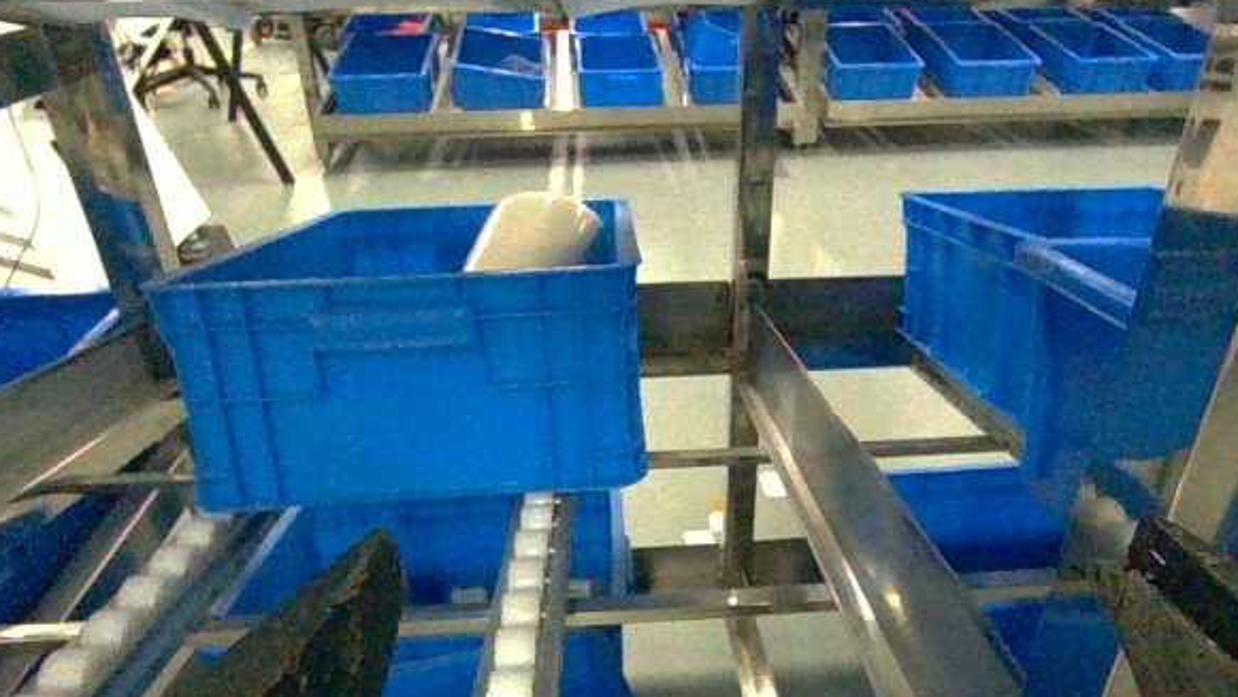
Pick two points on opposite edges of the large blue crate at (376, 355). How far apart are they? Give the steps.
Real size ≈ 29.4 cm
Edge pixels: (178, 367), (637, 340)
Size in pixels = sqrt((637 - 178)^2 + (367 - 340)^2) = 460 px
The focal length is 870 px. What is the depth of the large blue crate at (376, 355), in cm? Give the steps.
Depth = focal length * real size / size in pixels = 870 * 29.4 / 460 = 55.6 cm
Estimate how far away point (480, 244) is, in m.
0.791
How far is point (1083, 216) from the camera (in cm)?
102.3
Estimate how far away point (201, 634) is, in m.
0.523
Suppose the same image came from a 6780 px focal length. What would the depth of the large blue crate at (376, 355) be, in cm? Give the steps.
Depth = focal length * real size / size in pixels = 6780 * 29.4 / 460 = 433.3 cm
